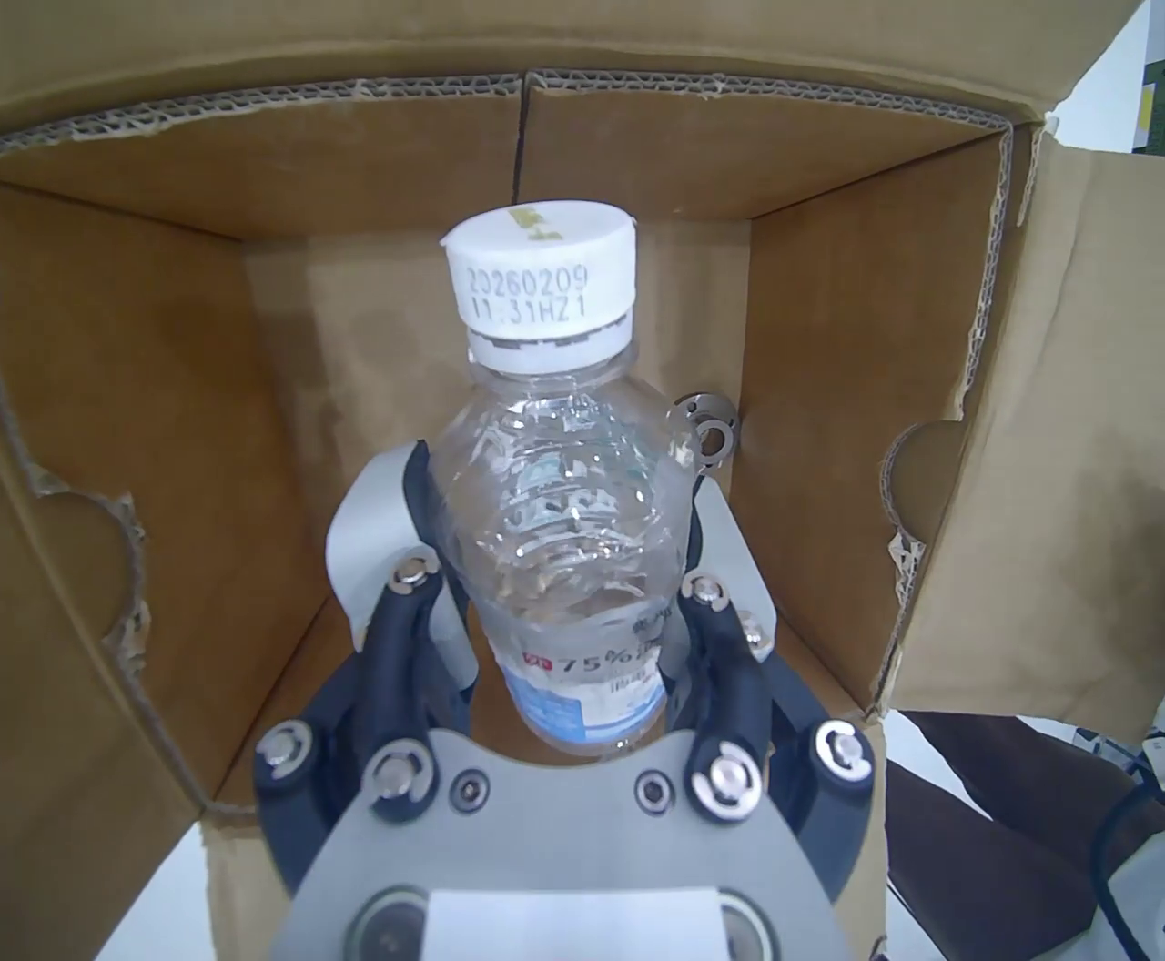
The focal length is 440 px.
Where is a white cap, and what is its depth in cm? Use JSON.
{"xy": [540, 275], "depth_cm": 7.6}
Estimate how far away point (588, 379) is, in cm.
9.2
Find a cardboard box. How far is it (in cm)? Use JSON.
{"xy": [924, 295], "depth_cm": 15.5}
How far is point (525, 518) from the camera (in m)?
0.09
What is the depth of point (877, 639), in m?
0.19
